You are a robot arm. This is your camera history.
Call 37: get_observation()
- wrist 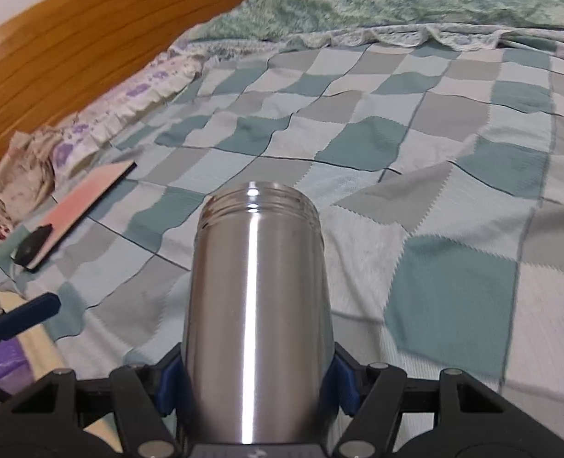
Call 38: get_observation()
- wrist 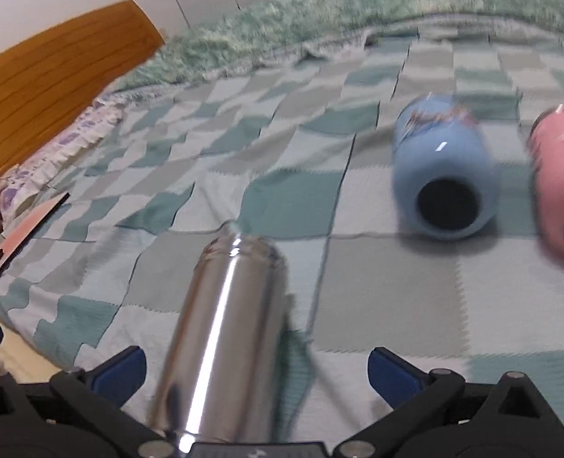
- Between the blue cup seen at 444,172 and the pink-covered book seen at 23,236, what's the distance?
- ~31 in
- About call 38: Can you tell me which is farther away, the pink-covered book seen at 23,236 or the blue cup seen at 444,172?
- The pink-covered book
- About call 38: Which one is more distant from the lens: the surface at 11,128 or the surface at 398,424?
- The surface at 11,128
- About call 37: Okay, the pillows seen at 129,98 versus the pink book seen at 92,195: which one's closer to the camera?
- The pink book
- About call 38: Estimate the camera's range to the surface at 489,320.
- ~7 in
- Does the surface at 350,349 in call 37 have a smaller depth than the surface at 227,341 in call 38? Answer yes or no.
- No
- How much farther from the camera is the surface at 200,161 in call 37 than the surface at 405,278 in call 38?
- 12 in
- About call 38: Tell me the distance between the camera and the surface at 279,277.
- ~8 in
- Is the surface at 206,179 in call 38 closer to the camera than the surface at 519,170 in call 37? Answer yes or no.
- No
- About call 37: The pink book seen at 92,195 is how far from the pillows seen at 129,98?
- ~16 in
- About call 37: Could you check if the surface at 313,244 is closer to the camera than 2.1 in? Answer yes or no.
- No
